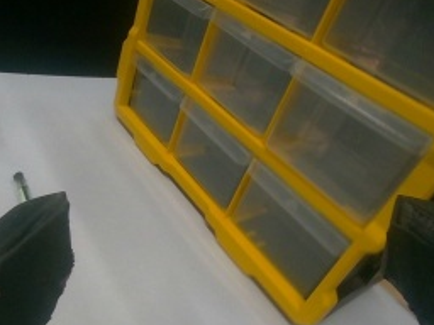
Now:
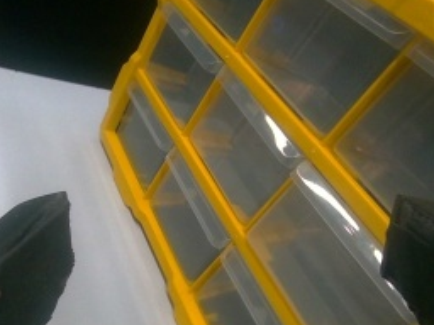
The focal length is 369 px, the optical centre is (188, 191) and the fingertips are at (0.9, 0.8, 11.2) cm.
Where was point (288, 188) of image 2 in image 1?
[293, 87]
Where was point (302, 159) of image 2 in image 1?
[298, 60]
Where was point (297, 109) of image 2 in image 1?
[282, 21]
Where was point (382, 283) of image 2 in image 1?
[388, 132]
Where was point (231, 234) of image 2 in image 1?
[252, 149]
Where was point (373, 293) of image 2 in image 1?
[386, 146]
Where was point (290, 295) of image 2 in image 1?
[315, 179]
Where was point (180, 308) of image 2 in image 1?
[221, 231]
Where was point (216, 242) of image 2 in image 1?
[240, 160]
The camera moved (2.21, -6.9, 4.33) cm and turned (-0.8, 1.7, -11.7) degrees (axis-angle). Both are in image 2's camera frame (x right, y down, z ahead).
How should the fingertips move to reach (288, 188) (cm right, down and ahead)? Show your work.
Match in image 1: (293, 87)
Lens distortion: small
With the camera's turn undone = (293, 87) rotated by (0.8, -1.7, 11.7) degrees = (301, 105)
Parallax in y = 105 - 188 = -83 px
Pixels from centre = 105 - 191 = -86 px
Depth = (focal length * move down - pixels from centre * move ahead) / parallax = (369 * (-6.9) - (-86) * 4.33) / (-83) = (-2546.1 - (-372.38)) / (-83) = -2173.72 / (-83) = 26.2 cm
Right of the camera = (x - centre x) * depth / focal length = (288 - 188) * 26.2 / 369 = 7.1 cm
Down from the camera = (y - centre y) * depth / focal length = (188 - 191) * 26.2 / 369 = -0.2 cm
From the fingertips = (right, down, depth) - fingertips = (7.1, -0.2, 26.2) - (0.9, 0.8, 11.2) = (6.2, -1.0, 15.0) cm
Between the fingers? no
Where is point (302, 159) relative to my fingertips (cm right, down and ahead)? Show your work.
Match in image 1: (298, 60)
Lens distortion: small
With the camera's turn undone = (298, 60) rotated by (0.8, -1.7, 11.7) degrees = (311, 79)
Parallax in y = 79 - 159 = -80 px
Pixels from centre = 79 - 191 = -112 px
Depth = (focal length * move down - pixels from centre * move ahead) / parallax = (369 * (-6.9) - (-112) * 4.33) / (-80) = (-2546.1 - (-484.96)) / (-80) = -2061.14 / (-80) = 25.8 cm
Right of the camera = (x - centre x) * depth / focal length = (302 - 188) * 25.8 / 369 = 8.0 cm
Down from the camera = (y - centre y) * depth / focal length = (159 - 191) * 25.8 / 369 = -2.2 cm
From the fingertips = (right, down, depth) - fingertips = (8.0, -2.2, 25.8) - (0.9, 0.8, 11.2) = (7.1, -3.0, 14.6) cm
Between the fingers? no
